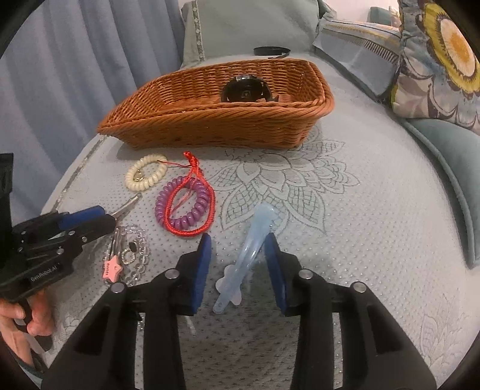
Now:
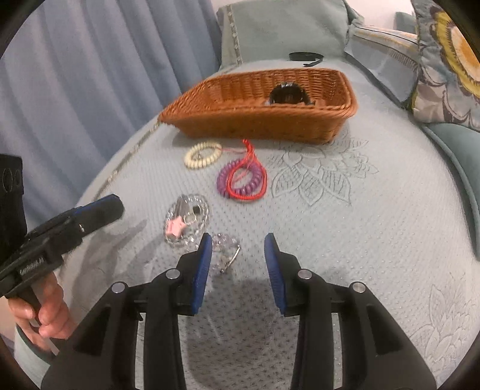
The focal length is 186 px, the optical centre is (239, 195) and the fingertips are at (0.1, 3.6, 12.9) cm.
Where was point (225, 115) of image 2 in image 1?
[169, 119]
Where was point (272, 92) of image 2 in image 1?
[225, 88]
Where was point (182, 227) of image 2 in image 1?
[118, 270]
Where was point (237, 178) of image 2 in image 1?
[178, 203]
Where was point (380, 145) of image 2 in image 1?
[358, 147]
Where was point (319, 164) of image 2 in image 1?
[283, 178]
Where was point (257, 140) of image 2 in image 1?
[206, 149]
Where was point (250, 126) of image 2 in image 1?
[197, 131]
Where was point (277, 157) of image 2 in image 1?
[229, 171]
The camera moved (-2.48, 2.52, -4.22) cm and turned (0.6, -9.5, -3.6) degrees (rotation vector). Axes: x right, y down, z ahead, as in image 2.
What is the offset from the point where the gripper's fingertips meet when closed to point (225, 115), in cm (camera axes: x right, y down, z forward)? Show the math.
Same point in image 1: (169, 119)
Lens distortion: too large to triangulate
Estimated depth ≈ 20.4 cm
Right of the camera ≈ -1.6 cm
Down from the camera ≈ -9.4 cm
From the fingertips = (right, down, depth) - fingertips = (-1.6, -9.4, 20.4) - (0.1, 3.6, 12.9) = (-1.7, -13.0, 7.5) cm
Between the fingers? no
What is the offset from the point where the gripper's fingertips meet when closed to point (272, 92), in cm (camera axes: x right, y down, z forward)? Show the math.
Same point in image 1: (225, 88)
Lens distortion: too large to triangulate
Estimated depth ≈ 23.3 cm
Right of the camera ≈ 4.8 cm
Down from the camera ≈ -14.6 cm
From the fingertips = (right, down, depth) - fingertips = (4.8, -14.6, 23.3) - (0.1, 3.6, 12.9) = (4.7, -18.2, 10.4) cm
Between the fingers? no
